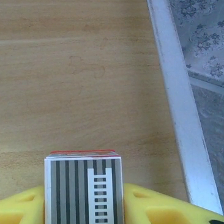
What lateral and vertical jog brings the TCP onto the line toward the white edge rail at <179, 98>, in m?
right: 0.044 m; up: 0.027 m
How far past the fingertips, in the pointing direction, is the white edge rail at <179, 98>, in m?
approximately 0.031 m
